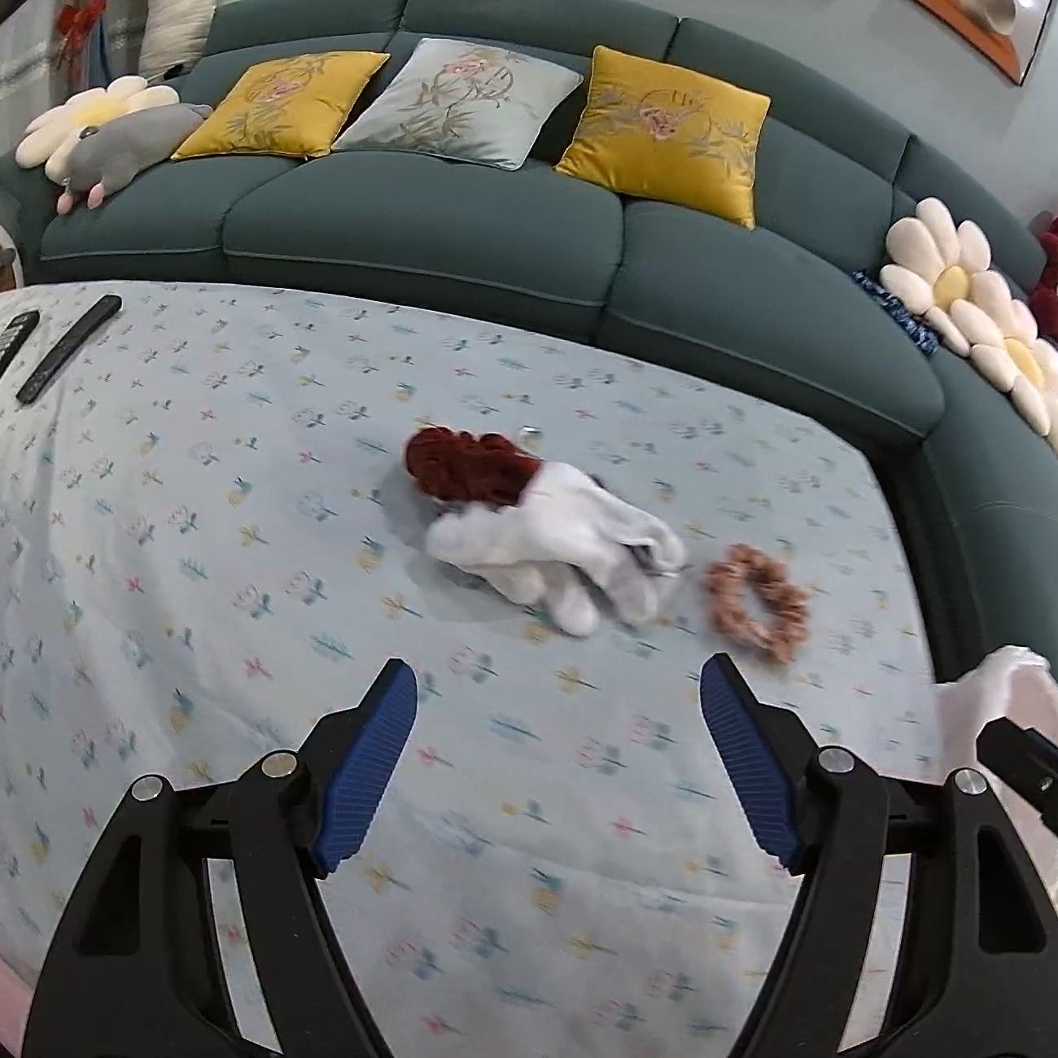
- Which of the teal sofa @ (472,229) and the floral tablecloth @ (187,570) is the camera farther from?
- the teal sofa
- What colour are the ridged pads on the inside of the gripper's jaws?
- Blue
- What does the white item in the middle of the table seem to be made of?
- It seems to be made of soft fabric.
- Tell me if the white glove @ (554,554) would slide into a 10 centimetres opening without touching the sides. (yes/no)
- yes
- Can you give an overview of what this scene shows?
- A gripper with two jaws is held over a table covered by a patterned cloth, with a bundle of white fabric and some scrunchies lying on it. Behind the table is a long curved sofa with embroidered cushions and flower-shaped pillows.
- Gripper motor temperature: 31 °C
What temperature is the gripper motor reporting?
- 31 °C
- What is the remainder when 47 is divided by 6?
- The remainder is 5, because 6 times 7 is 42 and 47 minus 42 is 5.
